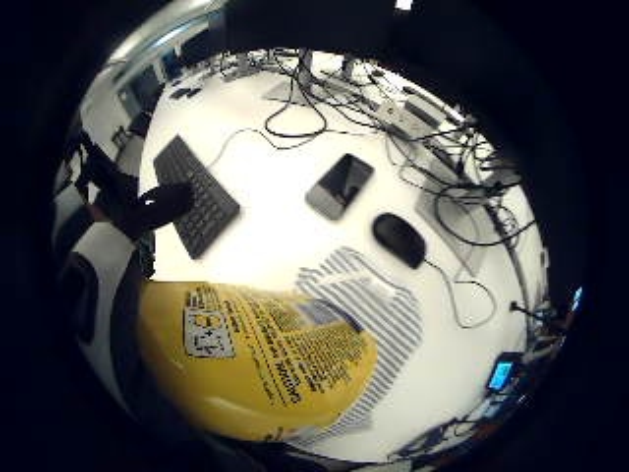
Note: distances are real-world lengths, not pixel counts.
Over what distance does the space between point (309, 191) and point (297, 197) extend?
2.5 centimetres

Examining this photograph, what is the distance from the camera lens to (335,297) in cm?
20.4

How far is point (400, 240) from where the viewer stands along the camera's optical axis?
0.735 ft

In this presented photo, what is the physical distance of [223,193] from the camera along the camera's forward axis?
250 mm

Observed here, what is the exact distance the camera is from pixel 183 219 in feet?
0.749

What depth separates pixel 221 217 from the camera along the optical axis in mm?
233

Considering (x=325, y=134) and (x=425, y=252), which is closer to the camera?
(x=425, y=252)

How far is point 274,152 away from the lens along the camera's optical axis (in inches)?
12.41

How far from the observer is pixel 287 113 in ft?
1.245

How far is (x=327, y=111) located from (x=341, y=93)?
135 mm

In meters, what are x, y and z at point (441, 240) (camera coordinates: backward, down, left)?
(-0.245, 0.027, -0.246)

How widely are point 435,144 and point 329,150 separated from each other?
1.061 ft

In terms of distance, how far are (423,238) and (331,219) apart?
16.9cm

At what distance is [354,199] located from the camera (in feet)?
0.879

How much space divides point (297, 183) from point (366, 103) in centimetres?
40.4

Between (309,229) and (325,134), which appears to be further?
(325,134)

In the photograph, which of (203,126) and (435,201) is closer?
(435,201)

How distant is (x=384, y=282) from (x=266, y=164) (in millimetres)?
327

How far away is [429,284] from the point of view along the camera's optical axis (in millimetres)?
217

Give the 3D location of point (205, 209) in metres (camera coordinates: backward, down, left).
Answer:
(-0.237, -0.034, 0.216)

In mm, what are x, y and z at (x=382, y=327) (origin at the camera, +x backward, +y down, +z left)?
(-184, 149, -94)
